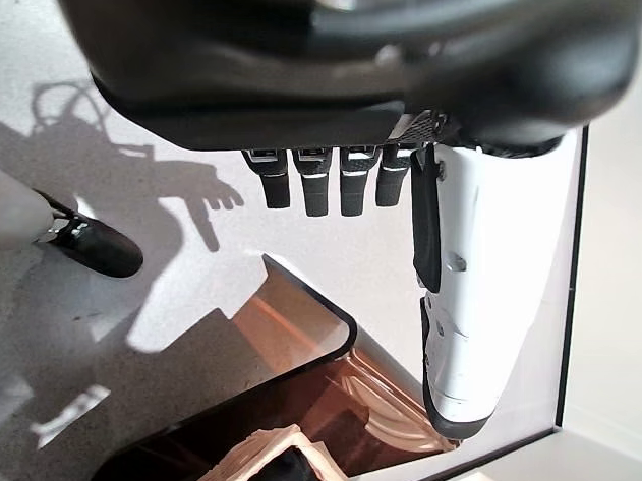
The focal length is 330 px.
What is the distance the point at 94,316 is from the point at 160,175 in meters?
0.227

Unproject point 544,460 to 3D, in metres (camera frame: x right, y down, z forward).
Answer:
(0.745, 0.732, 1.083)

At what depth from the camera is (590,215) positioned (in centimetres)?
121.5

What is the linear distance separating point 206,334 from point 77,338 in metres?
0.176

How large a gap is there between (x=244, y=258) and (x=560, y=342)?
1.316 m

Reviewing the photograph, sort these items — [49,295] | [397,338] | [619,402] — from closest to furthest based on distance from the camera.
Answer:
[49,295] → [397,338] → [619,402]

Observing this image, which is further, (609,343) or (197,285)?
(609,343)

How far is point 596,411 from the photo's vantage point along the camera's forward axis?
1187 mm

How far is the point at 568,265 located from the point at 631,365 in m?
0.382

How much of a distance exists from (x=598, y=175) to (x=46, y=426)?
65.72 inches

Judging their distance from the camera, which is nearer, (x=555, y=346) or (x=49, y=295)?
(x=49, y=295)

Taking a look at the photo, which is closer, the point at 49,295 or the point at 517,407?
the point at 49,295

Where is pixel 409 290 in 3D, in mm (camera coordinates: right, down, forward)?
(219, 123, 811)

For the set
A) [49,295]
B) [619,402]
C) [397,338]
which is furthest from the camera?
[619,402]

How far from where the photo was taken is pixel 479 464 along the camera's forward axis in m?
1.036

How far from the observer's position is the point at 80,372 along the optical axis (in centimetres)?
49.1

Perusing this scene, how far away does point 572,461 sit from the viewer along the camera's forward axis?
108.6cm

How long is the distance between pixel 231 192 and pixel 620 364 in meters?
1.429

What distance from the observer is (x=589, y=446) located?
1165 mm

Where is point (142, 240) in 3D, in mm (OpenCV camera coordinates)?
(-271, 0, 514)

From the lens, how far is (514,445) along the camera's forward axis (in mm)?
1148

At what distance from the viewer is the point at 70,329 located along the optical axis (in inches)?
18.91

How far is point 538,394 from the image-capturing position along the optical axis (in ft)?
3.982
